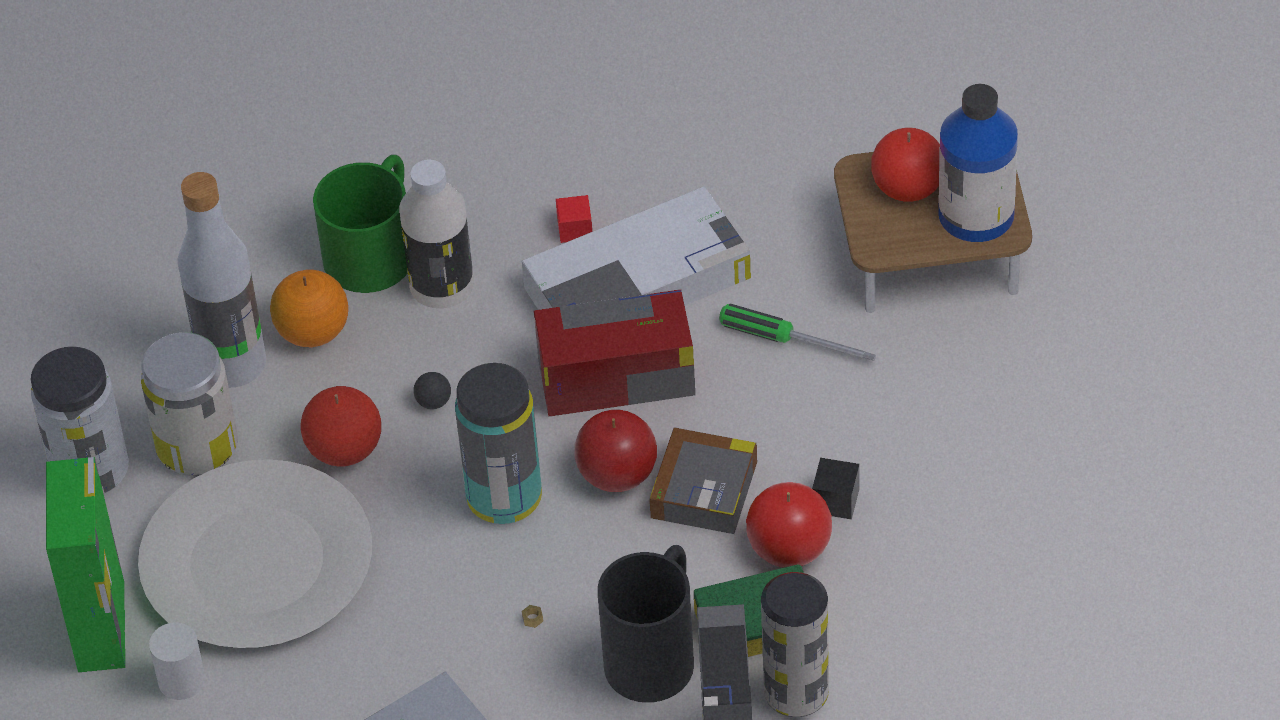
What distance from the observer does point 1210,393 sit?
348.9cm

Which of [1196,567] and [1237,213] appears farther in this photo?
[1237,213]

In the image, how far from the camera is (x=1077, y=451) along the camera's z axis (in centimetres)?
345.5

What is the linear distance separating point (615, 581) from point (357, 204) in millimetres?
522

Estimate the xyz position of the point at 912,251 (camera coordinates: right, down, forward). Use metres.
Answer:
(0.236, -0.094, 3.513)

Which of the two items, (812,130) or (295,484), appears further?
(812,130)

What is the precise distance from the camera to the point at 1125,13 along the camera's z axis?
3780 millimetres

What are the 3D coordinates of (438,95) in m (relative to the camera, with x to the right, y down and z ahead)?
(-0.186, -0.244, 3.751)

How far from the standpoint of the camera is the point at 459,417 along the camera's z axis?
3.344m

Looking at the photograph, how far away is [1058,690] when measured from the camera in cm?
330.0

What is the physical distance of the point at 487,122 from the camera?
12.228 feet

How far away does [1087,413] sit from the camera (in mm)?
3481

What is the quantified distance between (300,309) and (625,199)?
33.0 centimetres

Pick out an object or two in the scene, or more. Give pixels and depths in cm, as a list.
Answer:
- jar (188, 403): 340.3 cm
- ball (432, 390): 349.1 cm

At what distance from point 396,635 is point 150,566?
0.219m

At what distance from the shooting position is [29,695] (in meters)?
3.341

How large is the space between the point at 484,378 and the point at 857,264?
37.0cm
